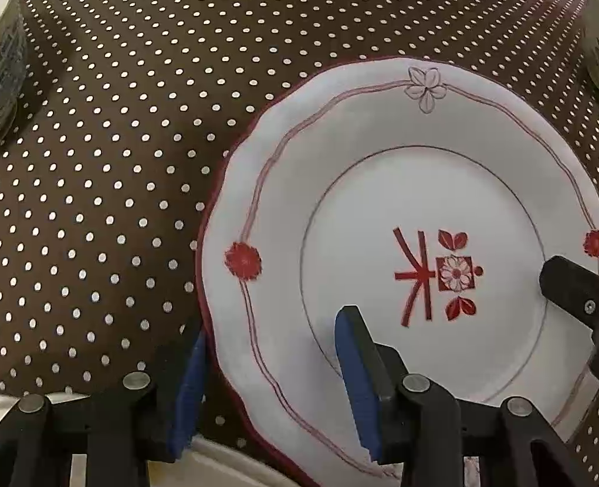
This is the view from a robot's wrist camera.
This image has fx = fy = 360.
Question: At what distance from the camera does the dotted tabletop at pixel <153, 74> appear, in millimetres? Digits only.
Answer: 162

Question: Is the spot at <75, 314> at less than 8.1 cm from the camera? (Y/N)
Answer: N

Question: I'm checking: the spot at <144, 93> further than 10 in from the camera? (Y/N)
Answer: N

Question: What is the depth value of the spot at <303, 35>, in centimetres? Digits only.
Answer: 17.5

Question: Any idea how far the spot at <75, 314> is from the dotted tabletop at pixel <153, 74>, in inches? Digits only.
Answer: 4.9

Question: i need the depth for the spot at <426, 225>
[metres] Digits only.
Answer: 0.139

